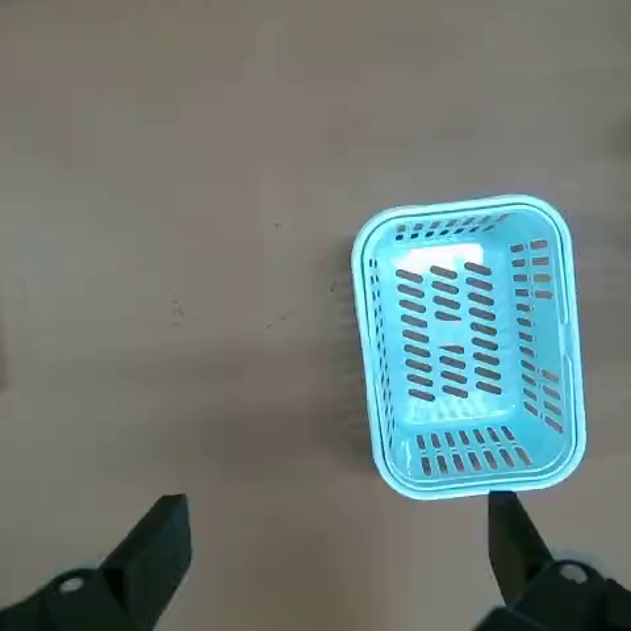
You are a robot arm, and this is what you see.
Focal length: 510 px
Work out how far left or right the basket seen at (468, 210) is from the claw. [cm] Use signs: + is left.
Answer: -9.5
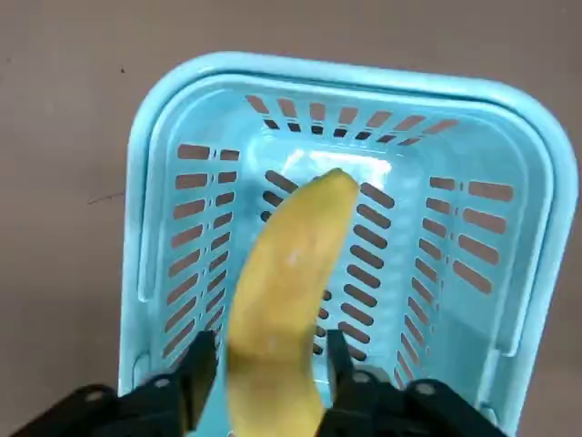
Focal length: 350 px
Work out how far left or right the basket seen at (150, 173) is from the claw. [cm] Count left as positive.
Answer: 5.8
